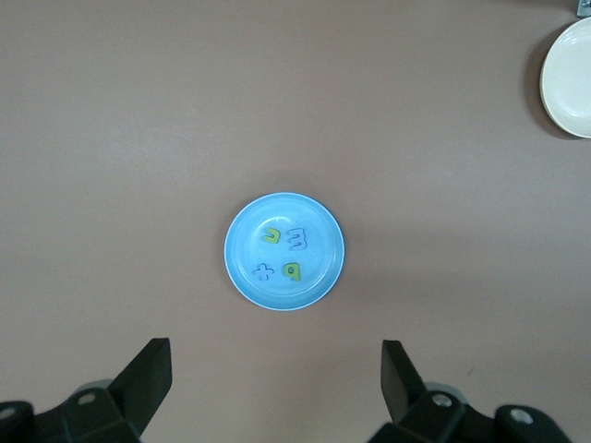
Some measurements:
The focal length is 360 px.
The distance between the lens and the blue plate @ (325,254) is 62.0 cm.
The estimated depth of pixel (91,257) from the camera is 59.9 cm.
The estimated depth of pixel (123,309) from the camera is 61.2 cm.
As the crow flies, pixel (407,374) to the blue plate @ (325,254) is 50.0 cm.
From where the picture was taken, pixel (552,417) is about 69.6 cm away.
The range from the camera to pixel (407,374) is 12.0 cm.
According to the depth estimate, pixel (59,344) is 61.1 cm from the camera.
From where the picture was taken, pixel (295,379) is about 64.8 cm away.
